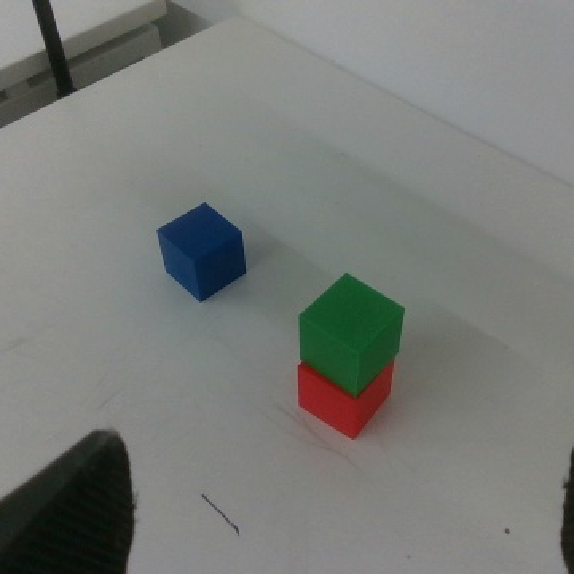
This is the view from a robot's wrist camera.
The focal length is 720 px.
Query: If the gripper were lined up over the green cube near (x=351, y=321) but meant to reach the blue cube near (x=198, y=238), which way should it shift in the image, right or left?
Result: left
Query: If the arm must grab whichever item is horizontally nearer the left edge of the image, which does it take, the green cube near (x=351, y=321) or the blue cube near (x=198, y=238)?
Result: the blue cube
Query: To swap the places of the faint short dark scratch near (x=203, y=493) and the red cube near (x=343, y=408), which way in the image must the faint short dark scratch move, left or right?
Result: right
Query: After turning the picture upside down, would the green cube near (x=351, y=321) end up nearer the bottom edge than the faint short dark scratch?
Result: yes
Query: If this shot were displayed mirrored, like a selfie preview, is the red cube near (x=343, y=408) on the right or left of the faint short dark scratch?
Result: left
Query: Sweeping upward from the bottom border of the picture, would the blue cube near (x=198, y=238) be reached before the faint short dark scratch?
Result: no
